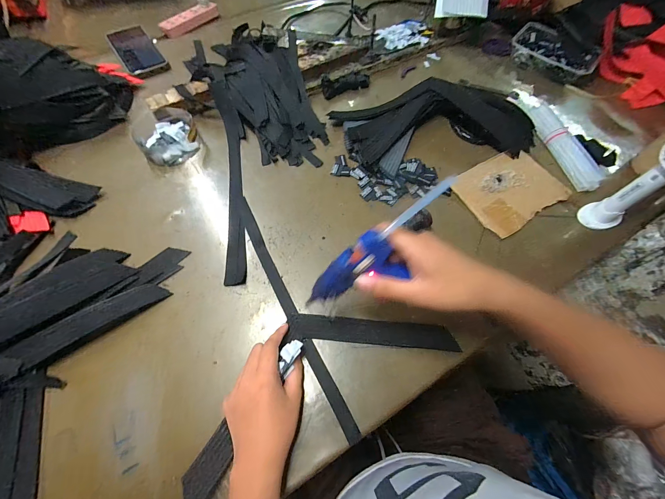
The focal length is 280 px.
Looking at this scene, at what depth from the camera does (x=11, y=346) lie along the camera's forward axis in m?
0.323

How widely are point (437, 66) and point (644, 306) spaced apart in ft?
1.927

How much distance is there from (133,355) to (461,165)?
0.569m

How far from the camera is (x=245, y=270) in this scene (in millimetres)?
403

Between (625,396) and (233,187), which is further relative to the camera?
(233,187)

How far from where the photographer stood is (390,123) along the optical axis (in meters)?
0.500

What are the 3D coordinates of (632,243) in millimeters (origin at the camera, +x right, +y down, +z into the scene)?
(495, -11, 469)

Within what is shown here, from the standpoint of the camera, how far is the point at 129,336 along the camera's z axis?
361 millimetres

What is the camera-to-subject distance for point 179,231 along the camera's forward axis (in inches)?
16.82

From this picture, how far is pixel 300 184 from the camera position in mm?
476

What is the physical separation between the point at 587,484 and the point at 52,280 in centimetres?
101.8

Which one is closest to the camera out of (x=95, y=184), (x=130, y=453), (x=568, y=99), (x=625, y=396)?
(x=625, y=396)

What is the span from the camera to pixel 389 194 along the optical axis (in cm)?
46.6

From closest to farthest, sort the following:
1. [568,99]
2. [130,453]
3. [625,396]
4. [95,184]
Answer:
[625,396] < [130,453] < [95,184] < [568,99]

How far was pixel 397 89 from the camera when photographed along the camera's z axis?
0.614 metres

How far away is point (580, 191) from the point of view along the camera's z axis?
0.482 meters

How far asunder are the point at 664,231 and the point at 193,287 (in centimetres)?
69.2

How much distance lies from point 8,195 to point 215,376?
15.98 inches

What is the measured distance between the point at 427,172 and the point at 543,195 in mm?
192

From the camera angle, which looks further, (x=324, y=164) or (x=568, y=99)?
(x=568, y=99)

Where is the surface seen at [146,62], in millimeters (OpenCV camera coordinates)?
(-384, -387, 587)

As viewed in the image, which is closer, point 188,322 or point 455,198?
point 188,322

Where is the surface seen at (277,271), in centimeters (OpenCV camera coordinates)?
(-7.9, 3.1, 40.6)
